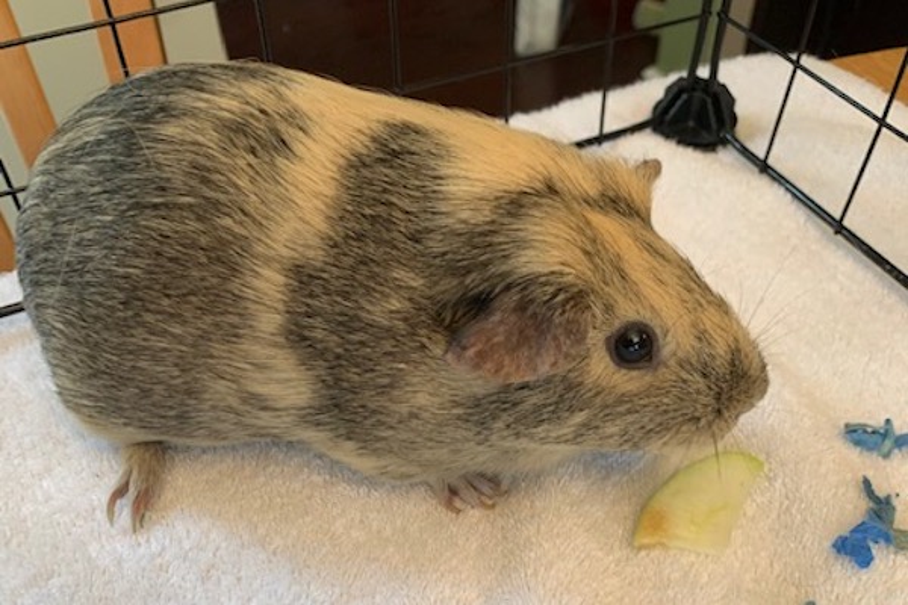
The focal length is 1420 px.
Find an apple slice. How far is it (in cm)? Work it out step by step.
Location: (699, 504)
Endpoints: (636, 546), (760, 460)
Span in pixels = √((760 - 636)² + (546 - 460)²) = 151 px
Actual span ≈ 5.1 cm
Depth = focal length · actual span / span in pixels = 1420 · 5.1 / 151 = 48.0 cm
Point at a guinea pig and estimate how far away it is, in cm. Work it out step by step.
Location: (362, 286)
Endpoints: (23, 232), (761, 359)
Span in pixels = √((761 - 23)² + (359 - 232)²) = 749 px
Actual span ≈ 22.6 cm
Depth = focal length · actual span / span in pixels = 1420 · 22.6 / 749 = 42.8 cm
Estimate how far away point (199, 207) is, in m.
0.424
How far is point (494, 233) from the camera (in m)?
0.417
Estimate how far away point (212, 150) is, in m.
0.427
